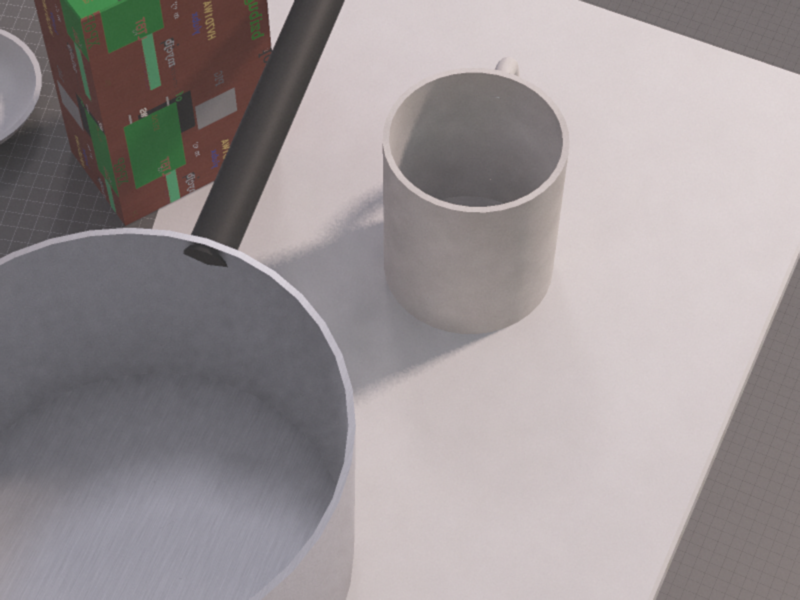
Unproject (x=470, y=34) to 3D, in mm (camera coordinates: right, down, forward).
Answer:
(40, -150, 971)

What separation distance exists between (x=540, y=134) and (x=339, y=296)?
132 mm

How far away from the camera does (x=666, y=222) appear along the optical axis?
2.941 ft

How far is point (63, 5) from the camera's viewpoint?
0.780 meters

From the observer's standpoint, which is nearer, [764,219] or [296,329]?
[296,329]

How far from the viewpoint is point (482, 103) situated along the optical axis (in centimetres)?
83.9

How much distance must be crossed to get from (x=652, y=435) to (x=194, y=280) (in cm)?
23.3

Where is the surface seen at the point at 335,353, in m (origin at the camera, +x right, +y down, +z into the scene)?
(-0.027, 0.022, 0.714)

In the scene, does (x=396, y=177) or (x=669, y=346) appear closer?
(x=396, y=177)

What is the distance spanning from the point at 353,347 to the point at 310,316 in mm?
129

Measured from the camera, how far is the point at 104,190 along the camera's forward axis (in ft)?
2.937

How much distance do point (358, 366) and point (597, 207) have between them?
0.159 meters

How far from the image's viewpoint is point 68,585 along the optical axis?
775 millimetres

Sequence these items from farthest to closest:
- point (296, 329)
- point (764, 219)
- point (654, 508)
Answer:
point (764, 219) → point (654, 508) → point (296, 329)

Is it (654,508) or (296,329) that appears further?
(654,508)

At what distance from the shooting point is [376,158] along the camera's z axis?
920mm

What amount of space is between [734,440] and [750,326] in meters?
0.788

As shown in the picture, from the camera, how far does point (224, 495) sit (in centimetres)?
80.1

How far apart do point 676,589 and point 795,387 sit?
0.824 ft

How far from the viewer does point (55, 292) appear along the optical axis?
771 mm

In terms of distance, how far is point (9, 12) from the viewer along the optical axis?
0.979 metres

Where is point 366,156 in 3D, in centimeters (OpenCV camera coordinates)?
(-1.8, -7.7, 92.1)

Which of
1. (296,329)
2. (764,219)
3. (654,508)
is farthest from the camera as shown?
(764,219)
